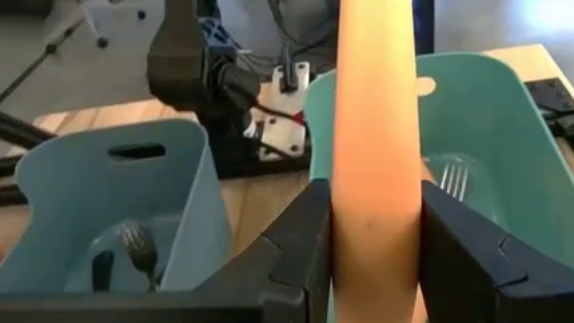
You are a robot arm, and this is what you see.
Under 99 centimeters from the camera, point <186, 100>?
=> Yes
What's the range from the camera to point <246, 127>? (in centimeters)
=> 49.4 centimeters
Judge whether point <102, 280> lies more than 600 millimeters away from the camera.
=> No
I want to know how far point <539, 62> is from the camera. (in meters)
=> 0.525 meters
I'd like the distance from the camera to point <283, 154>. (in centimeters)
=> 49.8 centimeters
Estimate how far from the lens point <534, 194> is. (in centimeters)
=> 31.1 centimeters
